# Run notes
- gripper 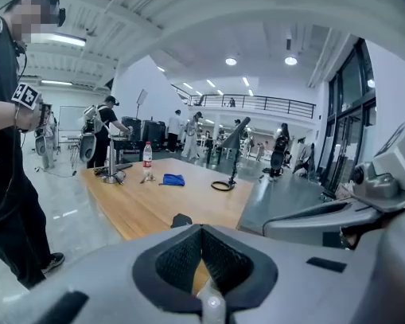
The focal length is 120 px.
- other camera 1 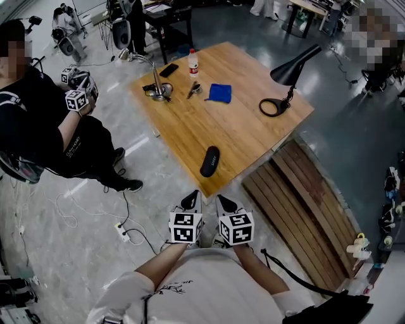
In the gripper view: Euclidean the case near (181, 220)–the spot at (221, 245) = 0.33 metres
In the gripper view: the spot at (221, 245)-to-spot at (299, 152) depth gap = 4.66 metres
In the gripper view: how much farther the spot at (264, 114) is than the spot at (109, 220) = 5.09 metres
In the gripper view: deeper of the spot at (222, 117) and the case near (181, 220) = The spot at (222, 117)
